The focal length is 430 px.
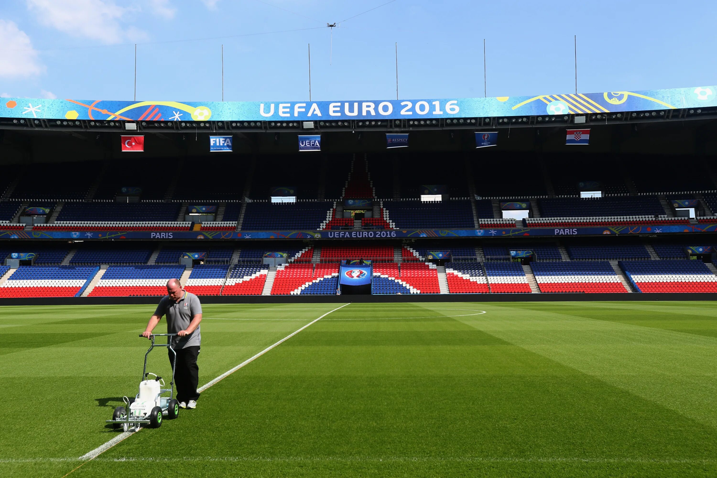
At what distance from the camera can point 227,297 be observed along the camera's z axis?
3616 cm

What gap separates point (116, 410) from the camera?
5.25 metres

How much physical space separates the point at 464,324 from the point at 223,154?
4507 centimetres

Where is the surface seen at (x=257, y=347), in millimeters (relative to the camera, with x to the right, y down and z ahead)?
(-2750, 2952, 11648)

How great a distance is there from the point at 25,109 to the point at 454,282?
4145cm

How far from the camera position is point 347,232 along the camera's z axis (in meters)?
44.8

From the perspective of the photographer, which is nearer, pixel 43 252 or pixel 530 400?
pixel 530 400

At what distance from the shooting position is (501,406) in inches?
235

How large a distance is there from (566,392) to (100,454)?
6.37 meters

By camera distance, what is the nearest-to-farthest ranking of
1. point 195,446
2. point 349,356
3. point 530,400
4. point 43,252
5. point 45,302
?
point 195,446 → point 530,400 → point 349,356 → point 45,302 → point 43,252

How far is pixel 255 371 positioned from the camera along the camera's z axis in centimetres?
851

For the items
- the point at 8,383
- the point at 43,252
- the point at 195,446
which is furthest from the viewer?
the point at 43,252

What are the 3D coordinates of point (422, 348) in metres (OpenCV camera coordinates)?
(1.66, 2.84, 11.06)

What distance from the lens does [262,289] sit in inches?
1623

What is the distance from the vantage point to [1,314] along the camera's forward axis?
24391mm

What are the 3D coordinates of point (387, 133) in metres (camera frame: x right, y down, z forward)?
(2.92, -10.65, 42.88)

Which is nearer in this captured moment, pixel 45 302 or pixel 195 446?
pixel 195 446

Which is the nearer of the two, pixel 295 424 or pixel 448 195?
pixel 295 424

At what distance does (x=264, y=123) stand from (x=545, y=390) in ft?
126

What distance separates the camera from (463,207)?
4825 cm

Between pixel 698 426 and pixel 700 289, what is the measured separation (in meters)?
41.7

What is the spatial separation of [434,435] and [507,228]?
4116 cm

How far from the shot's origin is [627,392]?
6.67 m
